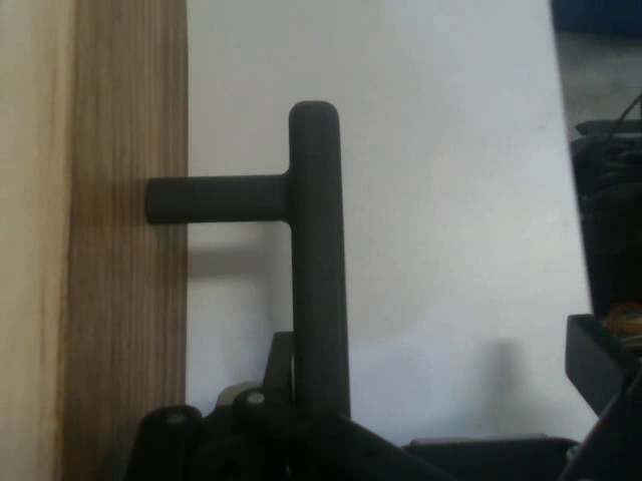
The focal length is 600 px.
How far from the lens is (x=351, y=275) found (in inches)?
9.32

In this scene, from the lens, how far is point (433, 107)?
249 millimetres

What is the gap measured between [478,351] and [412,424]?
3.7 cm

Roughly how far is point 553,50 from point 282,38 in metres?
0.112

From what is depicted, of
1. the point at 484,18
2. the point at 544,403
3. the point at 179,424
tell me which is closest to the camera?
the point at 179,424

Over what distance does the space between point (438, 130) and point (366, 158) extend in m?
0.032

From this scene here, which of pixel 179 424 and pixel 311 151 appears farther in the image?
pixel 311 151

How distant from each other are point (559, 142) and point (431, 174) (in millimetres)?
53

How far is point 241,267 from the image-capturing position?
0.238 metres

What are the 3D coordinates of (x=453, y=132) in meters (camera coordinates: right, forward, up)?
(0.054, 0.247, 0.044)

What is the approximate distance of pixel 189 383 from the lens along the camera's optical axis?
0.229m

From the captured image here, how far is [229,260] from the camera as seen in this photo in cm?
23.8

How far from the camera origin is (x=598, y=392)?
154mm

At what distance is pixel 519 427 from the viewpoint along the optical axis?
0.227 m

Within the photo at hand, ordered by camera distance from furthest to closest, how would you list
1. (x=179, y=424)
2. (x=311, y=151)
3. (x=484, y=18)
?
(x=484, y=18), (x=311, y=151), (x=179, y=424)

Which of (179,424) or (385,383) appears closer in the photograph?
(179,424)

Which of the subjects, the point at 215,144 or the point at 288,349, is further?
the point at 215,144

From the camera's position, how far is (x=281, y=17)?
0.842ft

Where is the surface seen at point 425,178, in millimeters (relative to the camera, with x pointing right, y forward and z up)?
(42, 243, 25)

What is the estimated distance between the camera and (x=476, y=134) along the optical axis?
9.71 inches

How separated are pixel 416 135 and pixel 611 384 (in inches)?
5.14

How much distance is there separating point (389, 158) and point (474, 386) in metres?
0.094

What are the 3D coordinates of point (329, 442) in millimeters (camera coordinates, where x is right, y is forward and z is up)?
(1, 106, -35)
